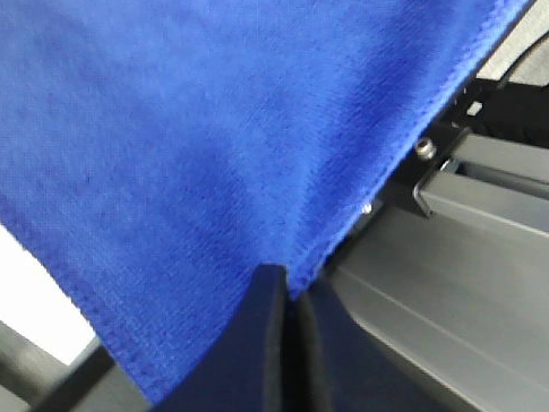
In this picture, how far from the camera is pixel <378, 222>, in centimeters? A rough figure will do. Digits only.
41
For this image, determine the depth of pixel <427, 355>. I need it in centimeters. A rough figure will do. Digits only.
33
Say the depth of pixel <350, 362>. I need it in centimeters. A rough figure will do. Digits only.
8
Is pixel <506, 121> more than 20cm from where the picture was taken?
yes
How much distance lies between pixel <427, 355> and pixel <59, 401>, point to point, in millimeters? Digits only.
202
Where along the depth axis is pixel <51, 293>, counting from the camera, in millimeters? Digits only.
498
